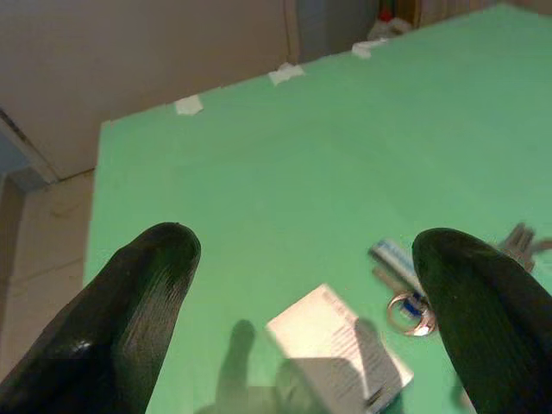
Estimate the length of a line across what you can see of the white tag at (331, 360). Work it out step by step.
True span: about 5.4 cm
Endpoints: (306, 382), (373, 326)
Span in pixels = sqrt((373 - 306)^2 + (382 - 326)^2) = 87 px
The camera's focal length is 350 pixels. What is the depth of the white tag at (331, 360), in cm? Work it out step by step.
Depth = focal length * true span / span in pixels = 350 * 5.4 / 87 = 21.7 cm
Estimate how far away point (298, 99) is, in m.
0.419
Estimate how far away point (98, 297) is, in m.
0.064
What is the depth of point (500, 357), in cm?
6.6
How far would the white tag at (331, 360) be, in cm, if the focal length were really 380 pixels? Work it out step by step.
Depth = focal length * true span / span in pixels = 380 * 5.4 / 87 = 23.6 cm
